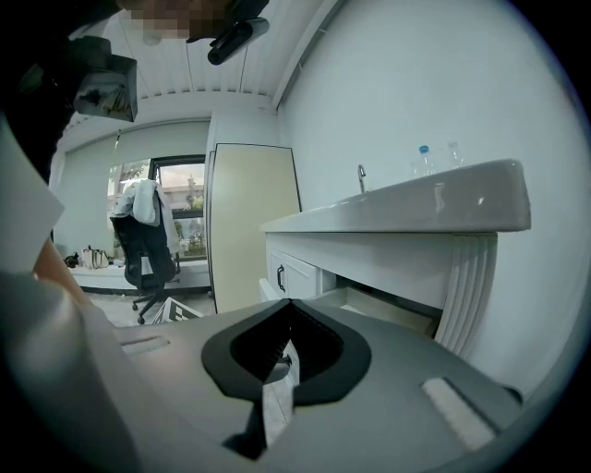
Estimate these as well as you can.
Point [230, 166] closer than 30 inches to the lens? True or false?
False

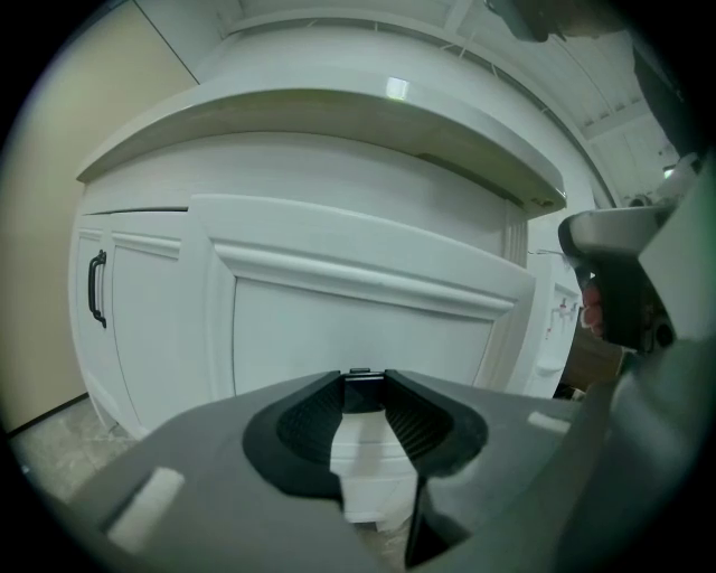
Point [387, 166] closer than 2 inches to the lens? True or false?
False

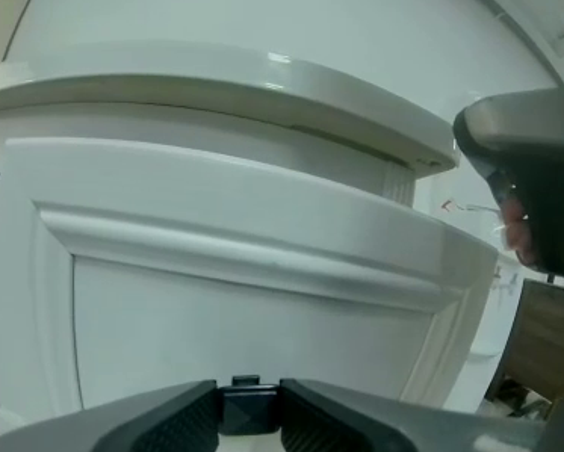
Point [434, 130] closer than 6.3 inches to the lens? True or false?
False

